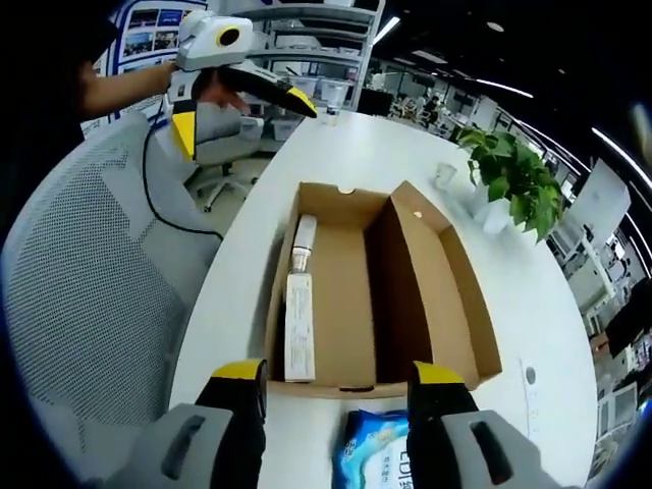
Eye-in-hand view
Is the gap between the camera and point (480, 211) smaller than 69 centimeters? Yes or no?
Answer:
Yes
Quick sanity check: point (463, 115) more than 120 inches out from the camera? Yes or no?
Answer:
Yes
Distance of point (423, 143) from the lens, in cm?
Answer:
I'd say 103.0 centimeters.
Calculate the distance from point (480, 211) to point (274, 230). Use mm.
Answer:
Best guess: 560 millimeters.
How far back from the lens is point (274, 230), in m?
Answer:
Roughly 0.369 meters from the viewpoint.
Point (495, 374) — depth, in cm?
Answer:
About 20.5 centimeters from the camera.
